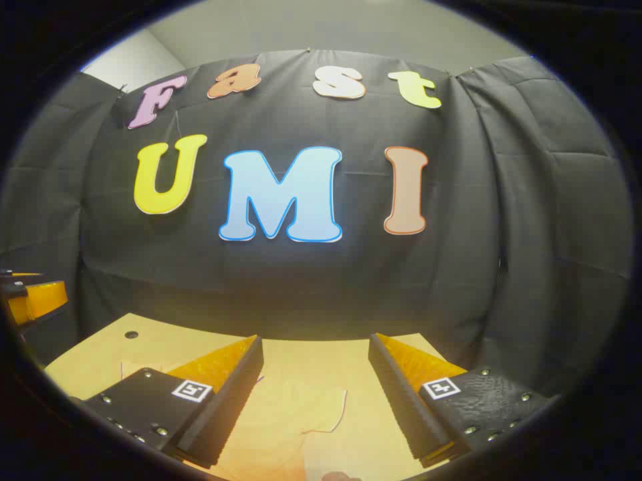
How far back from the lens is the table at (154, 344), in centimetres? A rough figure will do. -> 43 cm
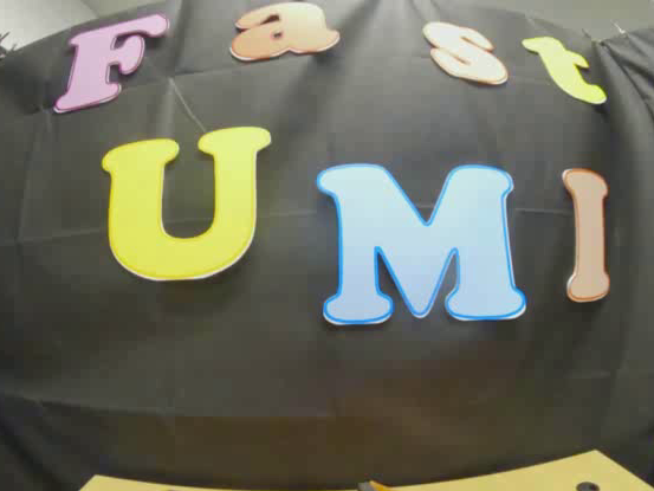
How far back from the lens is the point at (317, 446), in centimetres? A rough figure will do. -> 63 cm
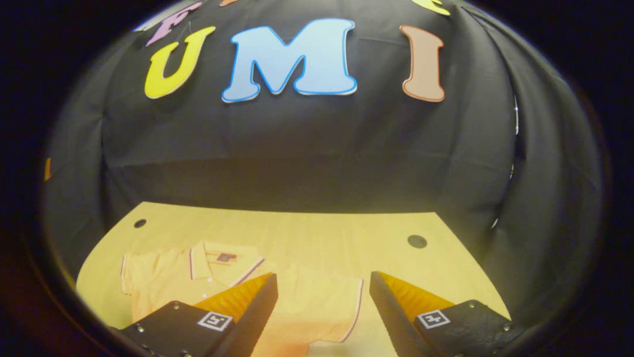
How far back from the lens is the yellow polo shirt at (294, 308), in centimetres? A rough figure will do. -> 23 cm
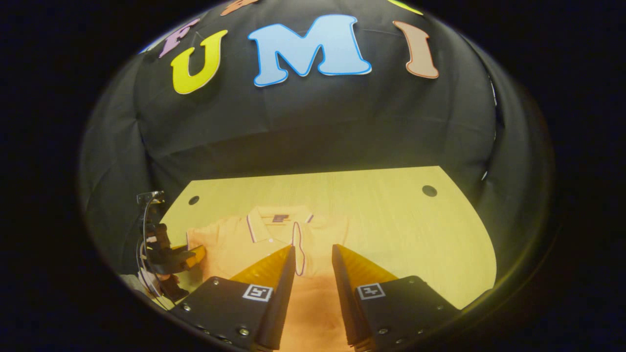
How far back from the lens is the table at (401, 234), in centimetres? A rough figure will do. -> 29 cm
